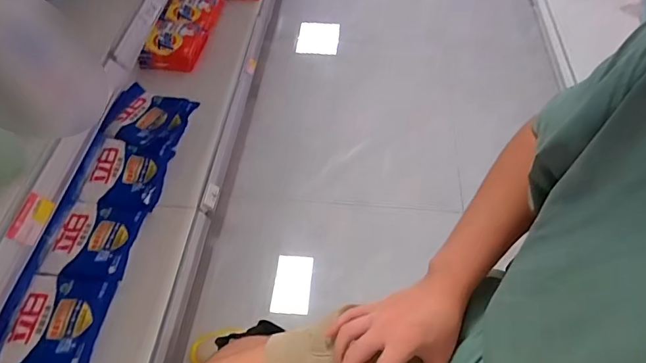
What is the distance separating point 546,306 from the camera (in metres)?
0.36

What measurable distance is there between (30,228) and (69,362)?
18.32 inches

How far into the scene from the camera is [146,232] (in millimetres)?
1107

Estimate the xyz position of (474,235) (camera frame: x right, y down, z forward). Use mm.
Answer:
(176, 63, 502)

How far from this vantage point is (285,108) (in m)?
1.72

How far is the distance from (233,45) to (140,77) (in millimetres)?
345

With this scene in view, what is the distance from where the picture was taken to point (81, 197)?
114.6 centimetres

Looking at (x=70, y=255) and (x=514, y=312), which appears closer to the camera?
(x=514, y=312)

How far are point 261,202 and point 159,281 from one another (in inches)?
15.35

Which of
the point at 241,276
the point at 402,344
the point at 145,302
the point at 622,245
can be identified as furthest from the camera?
the point at 241,276

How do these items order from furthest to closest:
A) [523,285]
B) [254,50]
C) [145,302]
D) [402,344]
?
[254,50]
[145,302]
[402,344]
[523,285]

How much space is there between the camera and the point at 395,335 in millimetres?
464

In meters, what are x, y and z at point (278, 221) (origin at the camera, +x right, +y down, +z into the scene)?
(-0.140, 0.125, 1.365)

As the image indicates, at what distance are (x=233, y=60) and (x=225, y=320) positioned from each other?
879 millimetres

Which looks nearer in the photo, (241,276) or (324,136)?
(241,276)

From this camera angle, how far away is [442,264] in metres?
0.51

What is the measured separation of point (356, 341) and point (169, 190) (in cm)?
87.4

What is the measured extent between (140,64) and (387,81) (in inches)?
43.92

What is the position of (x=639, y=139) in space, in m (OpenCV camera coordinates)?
(0.204, -0.027, 0.279)

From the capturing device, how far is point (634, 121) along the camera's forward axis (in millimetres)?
282

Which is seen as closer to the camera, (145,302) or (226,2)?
(145,302)

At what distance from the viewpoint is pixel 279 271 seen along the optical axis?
1.32 metres

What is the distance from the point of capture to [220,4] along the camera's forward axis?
5.354ft
